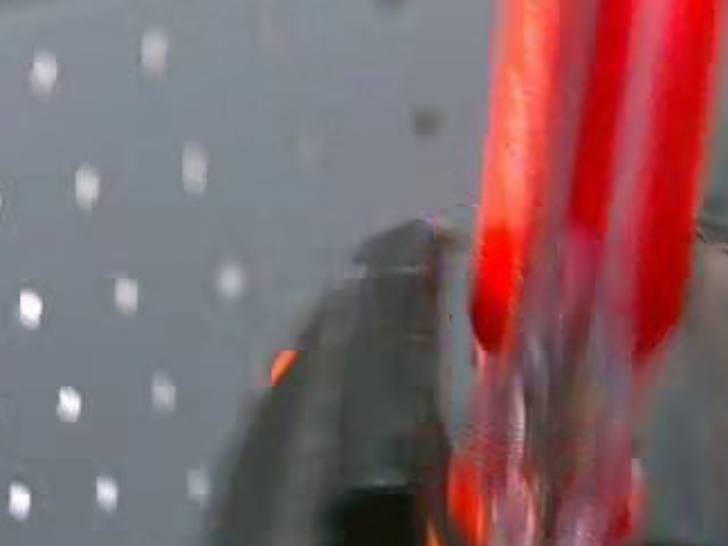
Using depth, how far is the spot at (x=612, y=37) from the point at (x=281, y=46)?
roughly 3.5 inches
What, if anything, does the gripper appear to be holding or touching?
It appears to be at or near some glossy, elongated objects, but the blur makes it unclear whether it is holding them.
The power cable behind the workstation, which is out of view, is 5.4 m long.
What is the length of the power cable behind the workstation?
5.4 m
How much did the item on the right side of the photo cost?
The photo cannot show its price.
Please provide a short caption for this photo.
Blurred red objects beside a dotted grey surface
